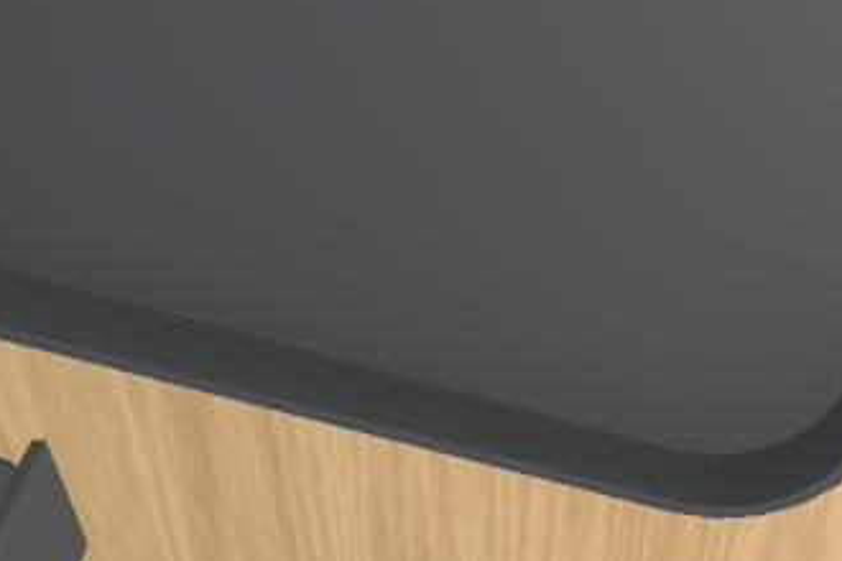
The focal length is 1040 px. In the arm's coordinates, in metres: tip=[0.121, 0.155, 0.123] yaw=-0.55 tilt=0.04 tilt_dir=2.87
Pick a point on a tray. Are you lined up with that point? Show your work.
Tray: pixel (511, 36)
Spot straight below the gripper: (554, 15)
Error right in the image ≈ -0.007 m
Error up in the image ≈ -0.004 m
Image right, in the arm's axes = (cos(yaw), sin(yaw)) = (cos(-0.55), sin(-0.55)) = (0.853, -0.523)
Image up, in the arm's axes = (-sin(yaw), cos(yaw)) = (0.523, 0.853)
Move = error right × image right + error up × image up = -0.007 × (0.853, -0.523) + (-0.004) × (0.523, 0.853) = (-0.008, 0.000) m
New position = tip + move = (0.121, 0.155) + (-0.008, 0.000) = (0.113, 0.155) m
Distance to move = √((-0.008)² + 0.000²) = 0.008 m
Lined up (within 0.02 m)? 0.008 < 0.02, so yes
